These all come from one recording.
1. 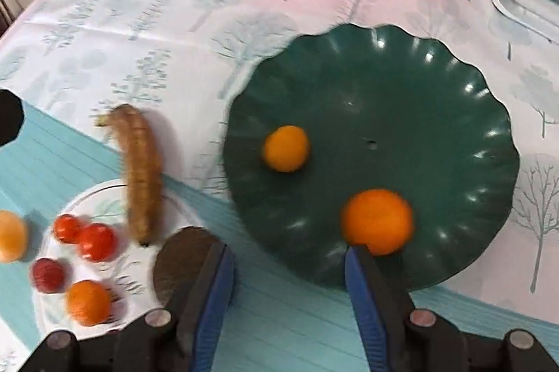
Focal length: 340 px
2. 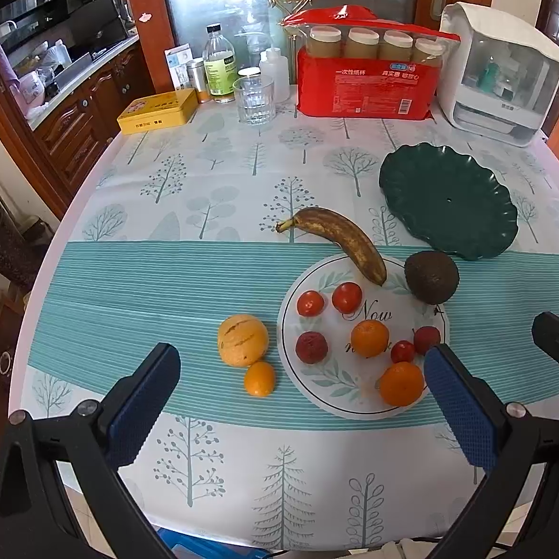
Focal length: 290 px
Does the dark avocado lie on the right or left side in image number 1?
left
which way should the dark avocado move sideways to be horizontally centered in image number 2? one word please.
left
